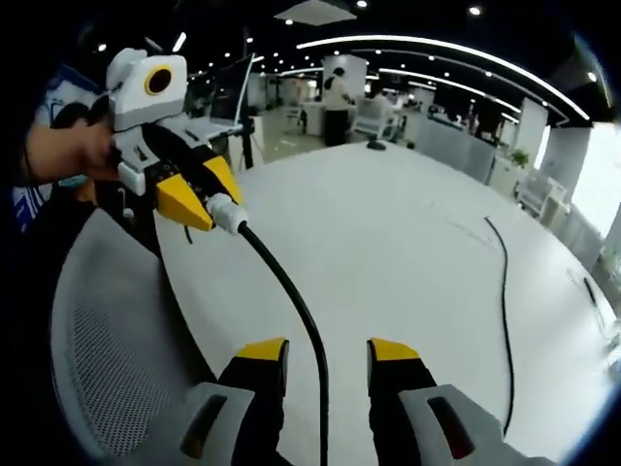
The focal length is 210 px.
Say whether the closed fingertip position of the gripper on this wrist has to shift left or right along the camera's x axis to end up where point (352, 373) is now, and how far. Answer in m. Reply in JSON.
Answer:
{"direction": "right", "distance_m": 0.034}

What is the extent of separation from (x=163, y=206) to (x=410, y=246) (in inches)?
15.52

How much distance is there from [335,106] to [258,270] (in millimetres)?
3529

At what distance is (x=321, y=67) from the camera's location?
13.551 feet

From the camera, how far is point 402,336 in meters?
0.237

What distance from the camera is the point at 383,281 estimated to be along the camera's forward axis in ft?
1.014

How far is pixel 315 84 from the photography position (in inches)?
173.85

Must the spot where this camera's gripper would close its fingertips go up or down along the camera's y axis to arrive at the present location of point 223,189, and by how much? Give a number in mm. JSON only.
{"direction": "up", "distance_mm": 100}

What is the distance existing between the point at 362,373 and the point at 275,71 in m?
6.321

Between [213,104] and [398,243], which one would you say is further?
[213,104]

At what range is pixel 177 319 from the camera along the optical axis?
23.3 centimetres

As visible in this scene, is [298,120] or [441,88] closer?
[441,88]

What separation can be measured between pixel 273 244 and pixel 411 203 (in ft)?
1.254

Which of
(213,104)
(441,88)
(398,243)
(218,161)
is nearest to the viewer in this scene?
(218,161)

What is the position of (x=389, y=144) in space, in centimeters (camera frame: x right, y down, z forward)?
(41.4, -58.0, 107.5)

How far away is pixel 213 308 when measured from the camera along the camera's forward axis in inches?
9.85

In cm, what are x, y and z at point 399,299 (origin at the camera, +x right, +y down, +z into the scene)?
(11.9, 8.7, 28.4)

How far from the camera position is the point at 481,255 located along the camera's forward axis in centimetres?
36.7

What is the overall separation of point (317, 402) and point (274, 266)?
0.170 meters

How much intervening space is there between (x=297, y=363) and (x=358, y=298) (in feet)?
0.415

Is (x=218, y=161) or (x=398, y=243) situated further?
(x=398, y=243)

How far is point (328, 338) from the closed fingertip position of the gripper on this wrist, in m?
0.124

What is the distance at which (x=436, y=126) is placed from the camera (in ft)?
2.966

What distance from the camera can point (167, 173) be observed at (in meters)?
0.112

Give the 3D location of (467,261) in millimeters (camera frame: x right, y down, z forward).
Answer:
(310, 42, 351)

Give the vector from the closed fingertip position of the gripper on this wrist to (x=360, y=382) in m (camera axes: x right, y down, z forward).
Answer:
(0.042, 0.099, 0.066)

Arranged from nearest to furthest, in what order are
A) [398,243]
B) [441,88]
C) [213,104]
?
[398,243]
[213,104]
[441,88]
